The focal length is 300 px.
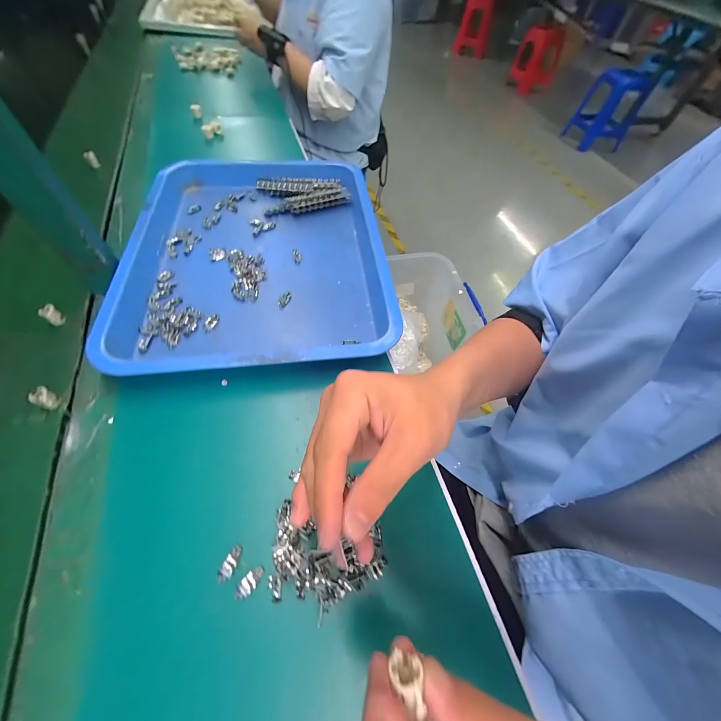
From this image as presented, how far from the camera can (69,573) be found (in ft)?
0.804

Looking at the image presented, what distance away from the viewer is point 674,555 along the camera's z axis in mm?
187

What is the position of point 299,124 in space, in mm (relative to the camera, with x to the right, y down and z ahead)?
(-200, -770, 990)

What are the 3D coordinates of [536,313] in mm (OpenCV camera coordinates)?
(193, -51, 332)

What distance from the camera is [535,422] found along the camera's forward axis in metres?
0.321

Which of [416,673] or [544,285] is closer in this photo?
[416,673]

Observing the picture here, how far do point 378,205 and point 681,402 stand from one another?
189.8 cm

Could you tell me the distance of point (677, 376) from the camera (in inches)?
7.04

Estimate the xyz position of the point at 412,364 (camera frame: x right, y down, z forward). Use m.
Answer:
(0.156, 0.013, 0.916)

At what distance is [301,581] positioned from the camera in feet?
0.817

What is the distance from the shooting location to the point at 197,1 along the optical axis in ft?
4.180

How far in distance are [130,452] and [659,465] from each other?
432mm

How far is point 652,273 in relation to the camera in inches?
8.08

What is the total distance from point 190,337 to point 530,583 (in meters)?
0.438

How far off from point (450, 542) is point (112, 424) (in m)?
0.366

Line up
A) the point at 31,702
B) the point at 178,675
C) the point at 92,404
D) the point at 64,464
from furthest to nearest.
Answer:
the point at 92,404 > the point at 64,464 > the point at 178,675 > the point at 31,702

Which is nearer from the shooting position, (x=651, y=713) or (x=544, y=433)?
(x=651, y=713)

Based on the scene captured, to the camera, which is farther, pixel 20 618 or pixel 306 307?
pixel 306 307

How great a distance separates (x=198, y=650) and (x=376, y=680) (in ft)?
0.818

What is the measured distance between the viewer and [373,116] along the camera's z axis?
0.974m

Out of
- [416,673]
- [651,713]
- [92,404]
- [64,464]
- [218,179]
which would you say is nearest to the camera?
[416,673]

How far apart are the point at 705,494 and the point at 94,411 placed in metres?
0.489

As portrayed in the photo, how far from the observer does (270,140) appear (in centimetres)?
80.4
